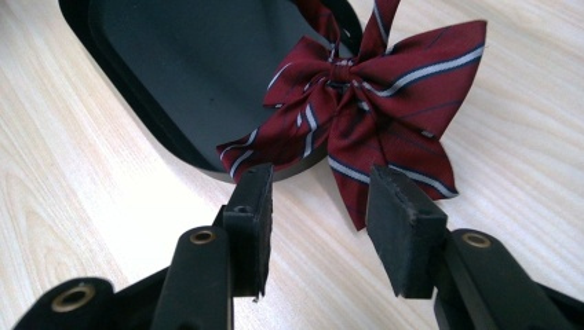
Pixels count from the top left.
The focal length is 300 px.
Question: Checking: how far is the spot at pixel (407, 25) from my camera right now?
Answer: around 21.3 cm

Question: depth of the spot at pixel (124, 248)
Answer: around 20.3 cm

Question: Please tell me the depth of the spot at pixel (390, 289) as seen from the camera.
Answer: around 16.7 cm

